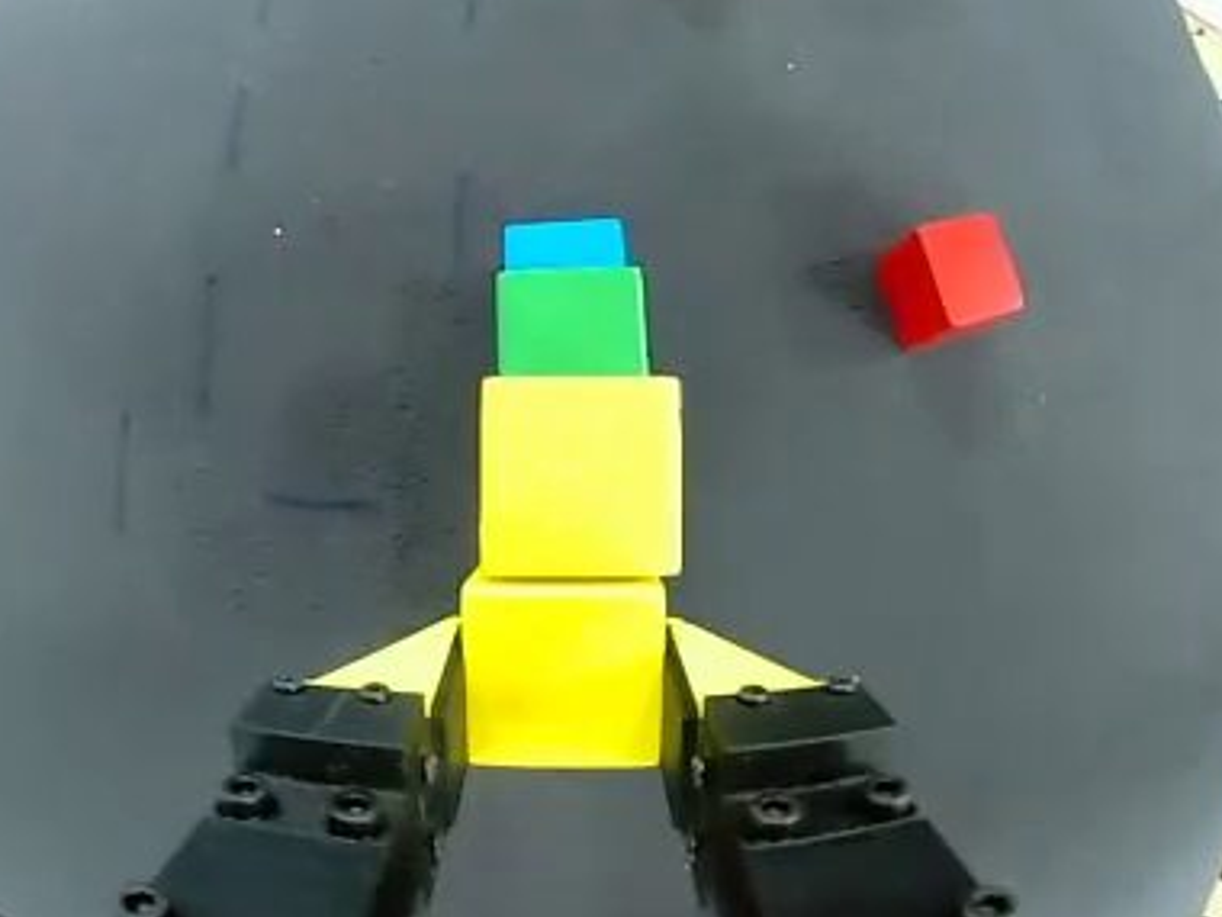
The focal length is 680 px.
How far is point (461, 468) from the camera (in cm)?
19.1
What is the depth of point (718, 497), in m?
0.188
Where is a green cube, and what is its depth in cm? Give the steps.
Pixel: (570, 320)
Edge pixels: (500, 321), (644, 321)
Size in pixels = 644 - 500 = 144 px
Actual size ≈ 2.9 cm
Distance = focal length * actual size / size in pixels = 680 * 2.9 / 144 = 13.7 cm
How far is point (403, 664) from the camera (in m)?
0.095
